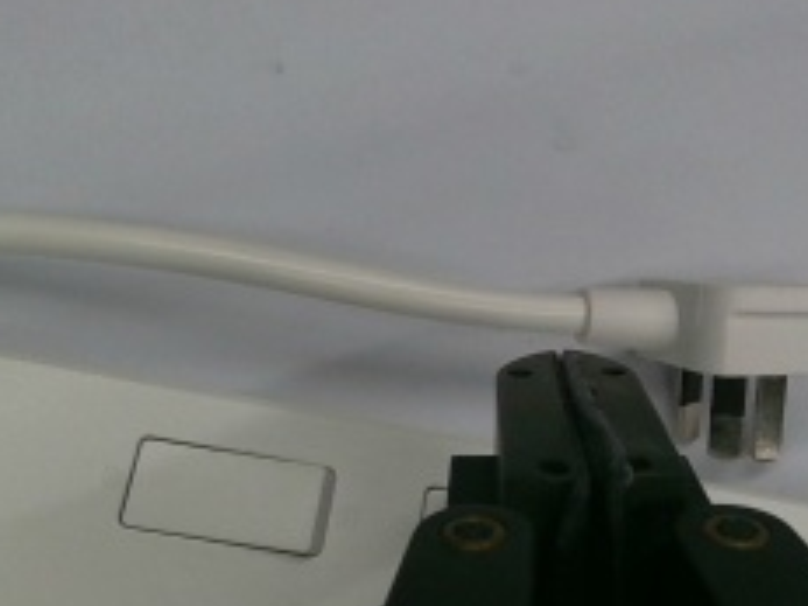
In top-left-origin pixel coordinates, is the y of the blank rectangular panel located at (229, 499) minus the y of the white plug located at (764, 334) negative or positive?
positive
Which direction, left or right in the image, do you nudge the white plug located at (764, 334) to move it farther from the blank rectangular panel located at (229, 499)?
right
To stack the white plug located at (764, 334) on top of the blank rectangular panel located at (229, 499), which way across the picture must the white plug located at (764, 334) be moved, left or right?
left
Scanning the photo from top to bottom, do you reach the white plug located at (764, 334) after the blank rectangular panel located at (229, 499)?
no
